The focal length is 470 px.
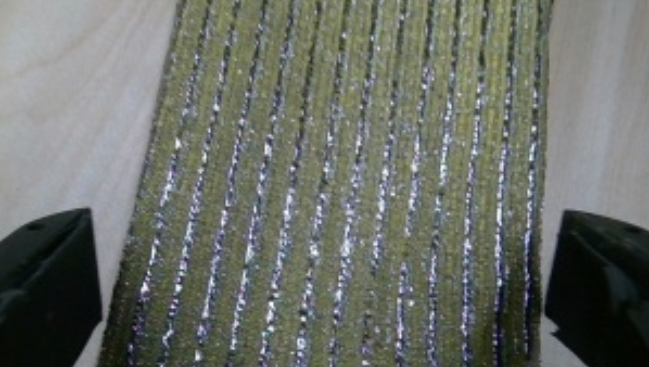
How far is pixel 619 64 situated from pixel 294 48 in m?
0.086

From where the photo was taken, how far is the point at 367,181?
3.88 inches

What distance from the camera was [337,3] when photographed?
0.108 m

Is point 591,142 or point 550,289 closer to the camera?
point 550,289

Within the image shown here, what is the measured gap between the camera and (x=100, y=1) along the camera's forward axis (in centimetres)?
12.0

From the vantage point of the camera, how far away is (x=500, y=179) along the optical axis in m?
0.107

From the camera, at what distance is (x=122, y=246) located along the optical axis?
3.59 inches

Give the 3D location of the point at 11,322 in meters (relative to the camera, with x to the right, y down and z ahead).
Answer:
(-0.043, 0.019, 0.060)

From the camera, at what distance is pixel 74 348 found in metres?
0.078

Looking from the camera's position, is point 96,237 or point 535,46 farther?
point 535,46

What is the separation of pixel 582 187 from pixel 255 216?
8.0 cm

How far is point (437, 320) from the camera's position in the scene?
93 mm

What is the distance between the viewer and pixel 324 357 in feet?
0.292

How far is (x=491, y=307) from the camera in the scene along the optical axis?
9.5 cm

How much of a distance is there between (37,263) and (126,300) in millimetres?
23

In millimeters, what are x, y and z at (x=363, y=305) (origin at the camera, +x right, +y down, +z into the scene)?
(7, 24, 93)

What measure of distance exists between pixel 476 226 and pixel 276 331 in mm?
45

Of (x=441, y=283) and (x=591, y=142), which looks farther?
(x=591, y=142)

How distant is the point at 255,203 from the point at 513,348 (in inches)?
2.29

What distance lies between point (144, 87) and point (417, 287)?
80 millimetres

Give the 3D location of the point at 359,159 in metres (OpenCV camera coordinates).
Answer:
(0.007, -0.005, 0.100)
